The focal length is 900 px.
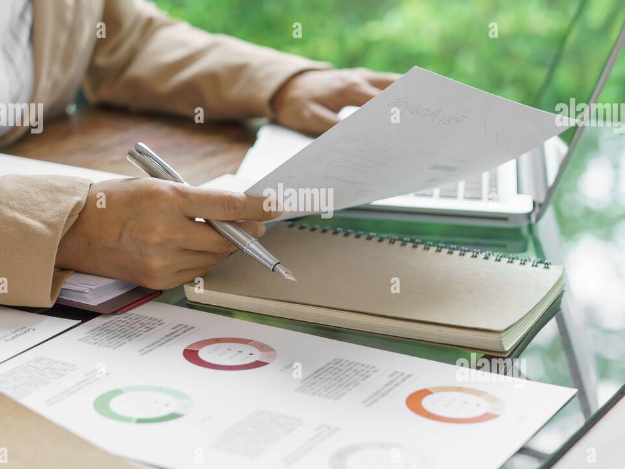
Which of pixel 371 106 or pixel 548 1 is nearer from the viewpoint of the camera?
pixel 371 106

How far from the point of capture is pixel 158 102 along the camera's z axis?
4.39 feet

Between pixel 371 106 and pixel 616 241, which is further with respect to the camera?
pixel 616 241

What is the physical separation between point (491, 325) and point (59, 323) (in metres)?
0.33

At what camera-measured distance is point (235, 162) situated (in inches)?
43.8

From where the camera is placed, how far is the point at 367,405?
0.58 meters

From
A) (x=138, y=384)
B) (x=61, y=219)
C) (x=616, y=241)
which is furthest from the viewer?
(x=616, y=241)

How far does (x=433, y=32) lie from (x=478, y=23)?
17cm

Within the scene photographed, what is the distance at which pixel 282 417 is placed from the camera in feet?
1.84

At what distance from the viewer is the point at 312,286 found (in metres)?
0.74

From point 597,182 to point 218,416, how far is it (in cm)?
71

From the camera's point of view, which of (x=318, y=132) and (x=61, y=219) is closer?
(x=61, y=219)

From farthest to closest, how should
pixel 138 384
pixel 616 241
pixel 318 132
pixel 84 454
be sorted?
pixel 318 132 > pixel 616 241 > pixel 138 384 > pixel 84 454

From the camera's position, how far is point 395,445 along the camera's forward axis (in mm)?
533

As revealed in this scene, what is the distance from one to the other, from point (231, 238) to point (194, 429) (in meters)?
0.22

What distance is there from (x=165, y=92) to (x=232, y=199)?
65 cm

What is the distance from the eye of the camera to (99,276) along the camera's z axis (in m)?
0.76

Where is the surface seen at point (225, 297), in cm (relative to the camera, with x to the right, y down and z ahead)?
(-7, 5, 74)

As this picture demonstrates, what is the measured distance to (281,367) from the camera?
0.63 m

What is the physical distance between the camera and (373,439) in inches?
21.2

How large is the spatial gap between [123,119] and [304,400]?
83 cm

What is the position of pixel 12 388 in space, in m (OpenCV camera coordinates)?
(-0.20, 0.10, 0.59)

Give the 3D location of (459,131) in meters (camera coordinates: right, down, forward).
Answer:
(0.12, -0.08, 0.72)
